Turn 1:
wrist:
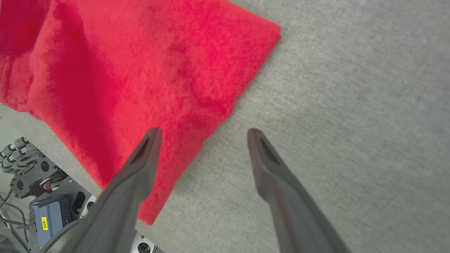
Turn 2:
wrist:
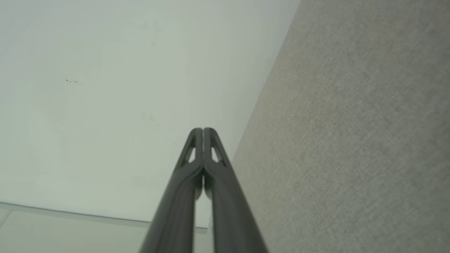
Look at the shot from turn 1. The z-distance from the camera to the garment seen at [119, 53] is 16.5 centimetres.
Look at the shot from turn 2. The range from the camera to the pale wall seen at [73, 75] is 59.5 centimetres.
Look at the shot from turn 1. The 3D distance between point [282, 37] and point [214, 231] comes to 15.6 centimetres.
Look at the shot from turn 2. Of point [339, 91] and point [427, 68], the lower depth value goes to point [427, 68].
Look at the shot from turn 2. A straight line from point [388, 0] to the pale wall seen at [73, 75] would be 71.4 centimetres long.
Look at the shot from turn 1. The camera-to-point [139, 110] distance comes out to 17.0 centimetres.
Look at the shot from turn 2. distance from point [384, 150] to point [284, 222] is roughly 14.7 centimetres
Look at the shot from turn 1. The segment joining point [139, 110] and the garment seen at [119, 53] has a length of 4.9 centimetres.
